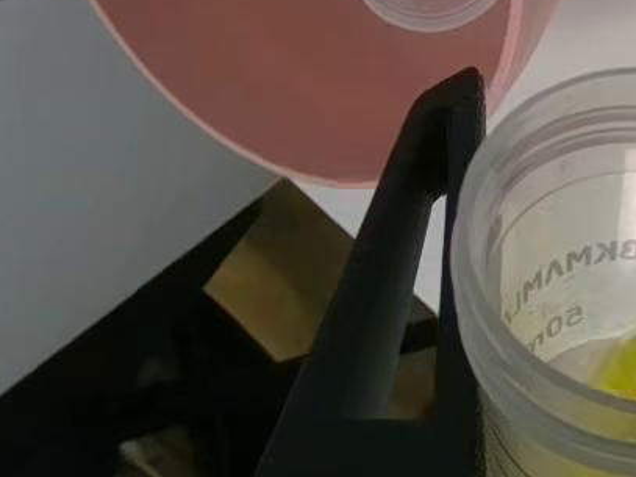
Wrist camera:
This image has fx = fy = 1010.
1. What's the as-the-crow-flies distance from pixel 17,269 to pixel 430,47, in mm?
Straight line: 409 mm.
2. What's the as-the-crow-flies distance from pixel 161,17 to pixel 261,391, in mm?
Straight line: 901 mm.
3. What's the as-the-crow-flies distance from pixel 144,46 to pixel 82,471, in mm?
Straight line: 838 mm.
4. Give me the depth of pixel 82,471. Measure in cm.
That's 106.0 cm.
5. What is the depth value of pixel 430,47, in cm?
27.1 cm, roughly.
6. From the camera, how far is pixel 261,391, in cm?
Pixel 261,391 sits about 116.0 cm away.
